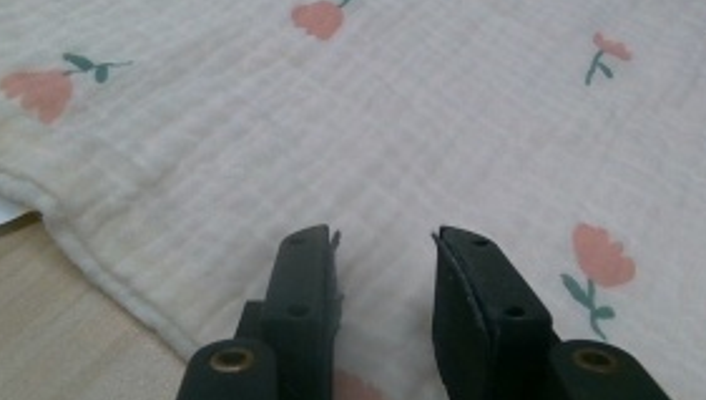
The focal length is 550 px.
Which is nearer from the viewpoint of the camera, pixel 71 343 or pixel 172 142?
pixel 71 343

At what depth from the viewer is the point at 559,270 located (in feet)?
0.388

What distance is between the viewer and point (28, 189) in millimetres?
112

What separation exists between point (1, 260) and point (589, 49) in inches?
7.13

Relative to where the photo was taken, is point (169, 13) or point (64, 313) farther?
point (169, 13)

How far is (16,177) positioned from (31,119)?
0.017 meters

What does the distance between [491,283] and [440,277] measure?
1.4 centimetres

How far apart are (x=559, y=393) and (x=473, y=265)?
0.081ft

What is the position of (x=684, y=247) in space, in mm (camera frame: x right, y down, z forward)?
(82, 12, 137)

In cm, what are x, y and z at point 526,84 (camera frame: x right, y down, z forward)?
(5.2, -3.5, 17.0)

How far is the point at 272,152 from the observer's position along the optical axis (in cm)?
13.2

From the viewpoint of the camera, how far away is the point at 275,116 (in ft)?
0.456

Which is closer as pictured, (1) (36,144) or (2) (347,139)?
(1) (36,144)

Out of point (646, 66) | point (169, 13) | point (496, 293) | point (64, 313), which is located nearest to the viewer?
point (496, 293)

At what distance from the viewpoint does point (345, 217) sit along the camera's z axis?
0.112 m

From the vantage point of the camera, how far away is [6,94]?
124mm

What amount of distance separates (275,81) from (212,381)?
99mm

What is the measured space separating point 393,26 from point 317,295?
118 millimetres

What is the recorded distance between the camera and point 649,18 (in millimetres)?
208

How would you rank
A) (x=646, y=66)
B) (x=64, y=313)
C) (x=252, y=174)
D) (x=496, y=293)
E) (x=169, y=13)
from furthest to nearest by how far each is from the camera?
1. (x=646, y=66)
2. (x=169, y=13)
3. (x=252, y=174)
4. (x=64, y=313)
5. (x=496, y=293)

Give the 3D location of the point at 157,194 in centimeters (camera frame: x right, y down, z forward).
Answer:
(-4.3, -0.1, 11.8)

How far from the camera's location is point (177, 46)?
0.145m

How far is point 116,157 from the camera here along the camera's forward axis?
0.122 meters
